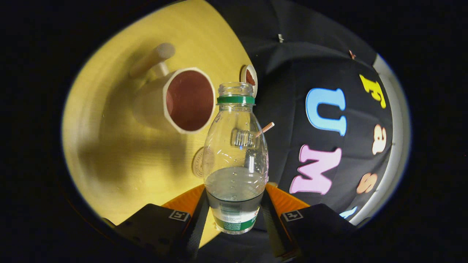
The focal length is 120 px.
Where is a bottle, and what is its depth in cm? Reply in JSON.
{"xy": [234, 164], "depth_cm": 9.0}
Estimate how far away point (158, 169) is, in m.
0.17
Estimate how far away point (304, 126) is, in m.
0.60
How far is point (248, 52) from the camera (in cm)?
69.1
